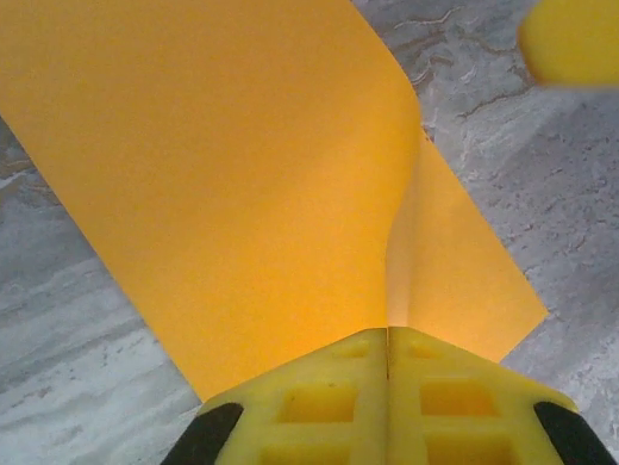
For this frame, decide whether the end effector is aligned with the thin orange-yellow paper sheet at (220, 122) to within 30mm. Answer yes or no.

no

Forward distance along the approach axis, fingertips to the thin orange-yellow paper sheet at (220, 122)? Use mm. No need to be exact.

61mm

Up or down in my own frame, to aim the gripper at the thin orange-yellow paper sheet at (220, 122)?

up

